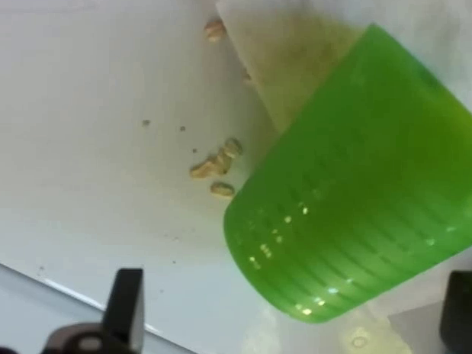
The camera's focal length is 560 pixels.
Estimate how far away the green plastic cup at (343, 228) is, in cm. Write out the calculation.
True span ≈ 8.4 cm
Opposite edges: (269, 302), (465, 107)
Span in the image = √((465 - 269)² + (302 - 107)²) = 276 px
Distance = focal length × true span / span in the image = 560 × 8.4 / 276 = 17.0 cm
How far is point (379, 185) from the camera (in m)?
0.158
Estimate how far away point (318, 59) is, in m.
0.205
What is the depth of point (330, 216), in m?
0.168
